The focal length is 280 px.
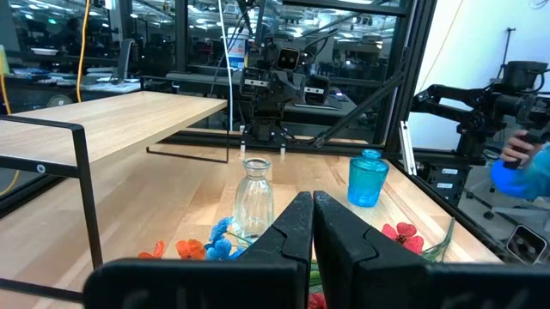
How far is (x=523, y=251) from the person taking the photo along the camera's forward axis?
377mm

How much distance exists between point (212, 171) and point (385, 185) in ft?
1.255

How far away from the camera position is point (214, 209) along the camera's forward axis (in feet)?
1.522

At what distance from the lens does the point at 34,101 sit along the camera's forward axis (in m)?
2.029

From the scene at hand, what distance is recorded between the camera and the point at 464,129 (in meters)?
0.794

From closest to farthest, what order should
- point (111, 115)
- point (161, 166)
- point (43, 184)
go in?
point (111, 115) < point (43, 184) < point (161, 166)

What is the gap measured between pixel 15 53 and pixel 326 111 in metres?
3.751

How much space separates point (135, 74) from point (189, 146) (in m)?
2.532

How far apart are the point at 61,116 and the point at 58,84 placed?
186.7 cm

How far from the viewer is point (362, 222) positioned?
0.251 feet

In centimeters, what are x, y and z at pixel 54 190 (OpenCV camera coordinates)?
(-38.2, 5.7, 47.2)

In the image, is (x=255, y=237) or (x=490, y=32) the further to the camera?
(x=490, y=32)

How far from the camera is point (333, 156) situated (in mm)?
766

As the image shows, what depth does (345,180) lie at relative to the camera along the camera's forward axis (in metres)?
0.620

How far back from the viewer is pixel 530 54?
2298mm

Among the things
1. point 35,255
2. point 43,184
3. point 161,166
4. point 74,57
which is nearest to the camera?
point 35,255

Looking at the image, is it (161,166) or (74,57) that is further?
(74,57)

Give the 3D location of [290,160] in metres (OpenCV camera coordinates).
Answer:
(0.032, 0.006, 0.714)

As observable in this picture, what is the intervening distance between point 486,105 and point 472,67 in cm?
223.2

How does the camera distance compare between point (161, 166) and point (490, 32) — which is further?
point (490, 32)

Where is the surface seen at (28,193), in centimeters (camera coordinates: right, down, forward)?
(-40.0, 5.8, 44.3)

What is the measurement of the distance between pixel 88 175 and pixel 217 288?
250mm

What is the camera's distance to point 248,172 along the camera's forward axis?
14.63 inches
